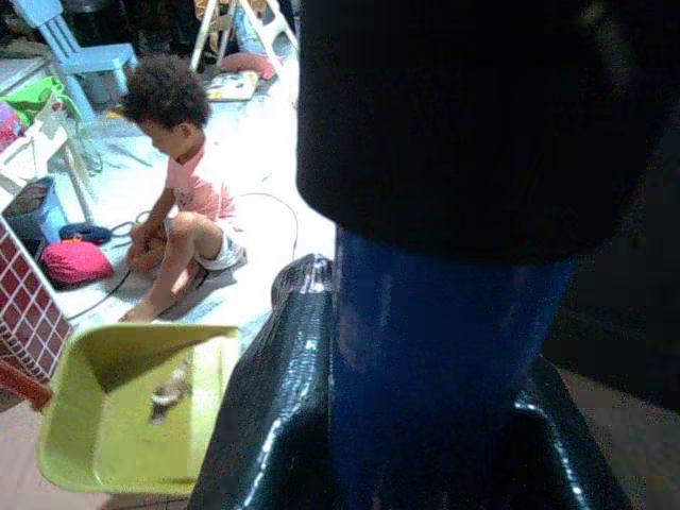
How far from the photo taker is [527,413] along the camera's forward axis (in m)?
0.059

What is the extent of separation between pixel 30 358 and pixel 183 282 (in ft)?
1.198

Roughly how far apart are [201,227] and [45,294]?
1.315ft

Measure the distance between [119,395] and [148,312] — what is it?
0.417 m

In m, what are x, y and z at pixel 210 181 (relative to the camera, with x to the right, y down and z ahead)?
(-0.336, -0.174, 1.126)

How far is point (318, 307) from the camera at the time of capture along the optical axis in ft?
0.232

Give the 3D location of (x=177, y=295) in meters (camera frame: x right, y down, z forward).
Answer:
(-0.436, 0.128, 1.163)

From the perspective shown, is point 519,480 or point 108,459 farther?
point 108,459

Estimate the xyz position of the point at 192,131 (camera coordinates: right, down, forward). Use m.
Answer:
(-0.364, -0.289, 1.071)

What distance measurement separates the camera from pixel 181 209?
46.45 inches

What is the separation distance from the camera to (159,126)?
1.017 meters

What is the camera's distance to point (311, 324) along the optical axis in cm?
6.7

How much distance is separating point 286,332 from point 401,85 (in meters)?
0.039

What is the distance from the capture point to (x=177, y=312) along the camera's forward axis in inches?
46.69

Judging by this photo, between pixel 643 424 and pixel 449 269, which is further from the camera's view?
pixel 643 424

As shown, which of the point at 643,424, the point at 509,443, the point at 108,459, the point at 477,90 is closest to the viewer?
the point at 477,90

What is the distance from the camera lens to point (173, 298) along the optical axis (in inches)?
45.12

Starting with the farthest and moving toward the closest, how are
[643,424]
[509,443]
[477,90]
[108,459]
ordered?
[643,424], [108,459], [509,443], [477,90]

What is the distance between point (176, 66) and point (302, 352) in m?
1.114

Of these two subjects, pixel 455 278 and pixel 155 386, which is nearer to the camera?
pixel 455 278

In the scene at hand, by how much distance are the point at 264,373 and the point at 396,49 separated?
0.043 m

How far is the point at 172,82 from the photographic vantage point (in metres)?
0.993

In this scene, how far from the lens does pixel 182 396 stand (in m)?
0.724
